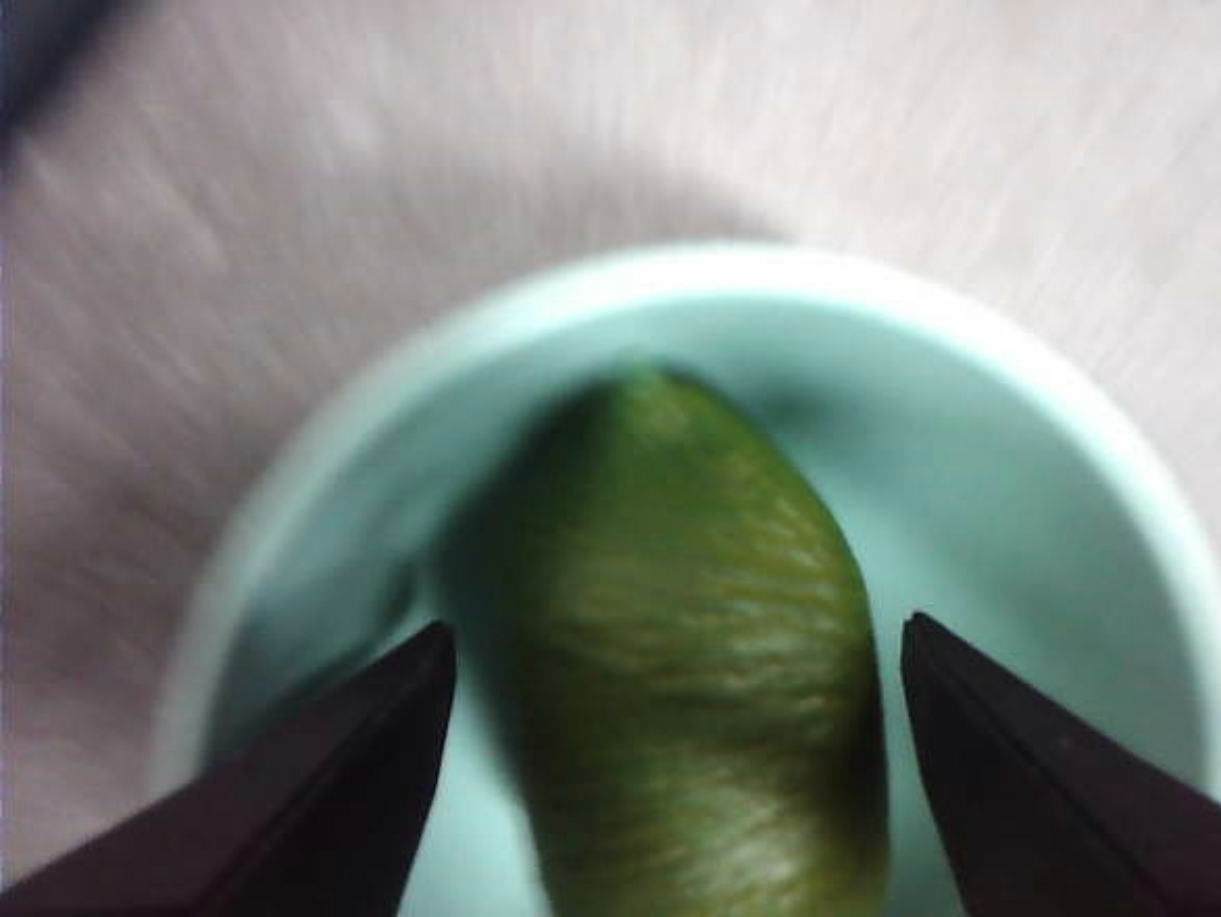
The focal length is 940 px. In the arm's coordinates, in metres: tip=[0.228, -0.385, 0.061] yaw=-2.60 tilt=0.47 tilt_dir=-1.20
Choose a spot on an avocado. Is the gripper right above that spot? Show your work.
Avocado: at (688, 647)
Spot straight below the gripper: (690, 645)
Offset right in the image ≈ -0.003 m
Offset up in the image ≈ 0.002 m
Image right, in the arm's axes = (cos(yaw), sin(yaw)) = (cos(-2.60), sin(-2.60)) = (-0.857, -0.516)
Image up, in the arm's axes = (-sin(yaw), cos(yaw)) = (0.516, -0.857)
Move = offset right · image right + offset up · image up = -0.003 · (-0.857, -0.516) + 0.002 · (0.516, -0.857) = (0.004, 0.000) m
Goal = tip + move = (0.228, -0.385) + (0.004, 0.000) = (0.232, -0.385) m
Length of the move = √(0.004² + 0.000²) = 0.004 m
Lined up (within 0.02 m)? 0.004 < 0.02, so yes
